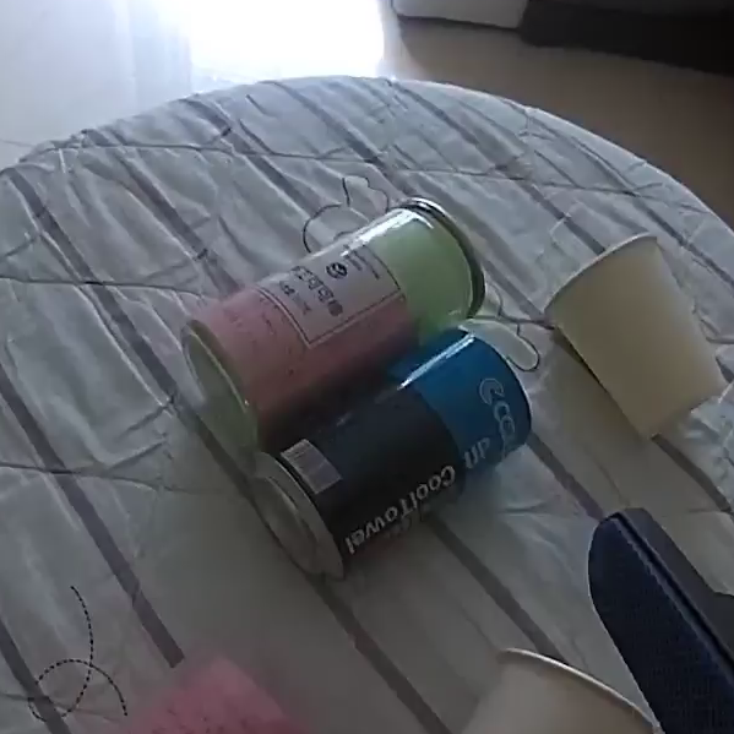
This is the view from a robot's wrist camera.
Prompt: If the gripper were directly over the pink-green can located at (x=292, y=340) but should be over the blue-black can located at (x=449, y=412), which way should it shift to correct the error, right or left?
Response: Right

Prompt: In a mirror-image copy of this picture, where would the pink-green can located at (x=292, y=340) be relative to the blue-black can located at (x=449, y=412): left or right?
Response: Right

